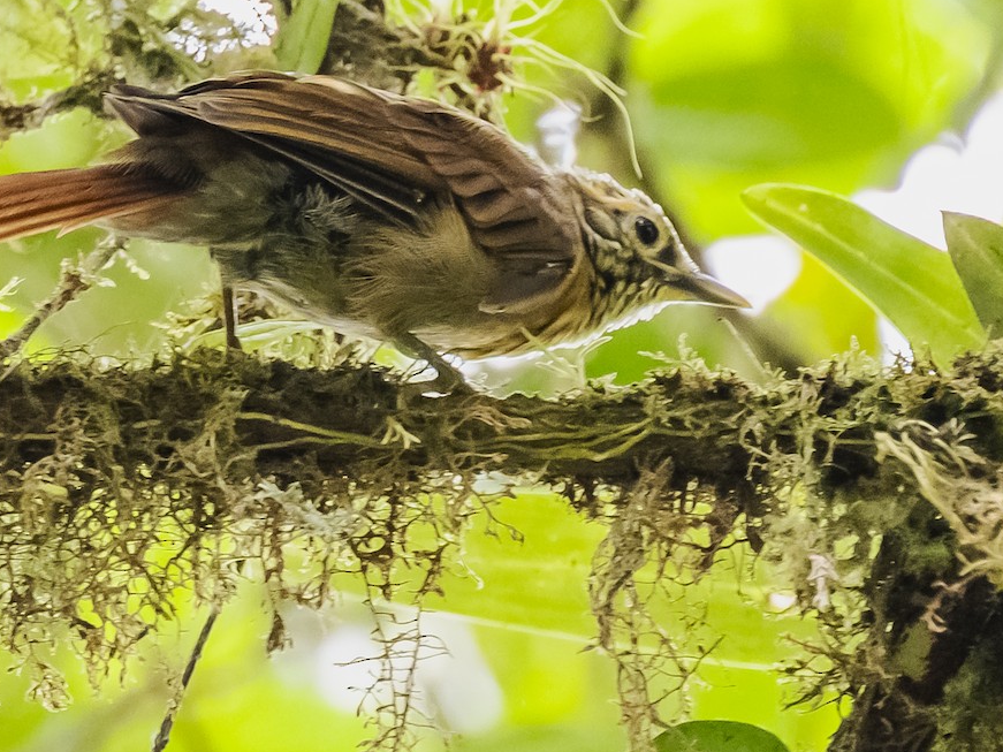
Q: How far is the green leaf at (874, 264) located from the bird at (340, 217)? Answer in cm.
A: Approximately 10 centimeters.
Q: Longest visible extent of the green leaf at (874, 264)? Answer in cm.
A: Approximately 5 centimeters.
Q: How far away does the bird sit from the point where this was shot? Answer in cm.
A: Approximately 28 centimeters.
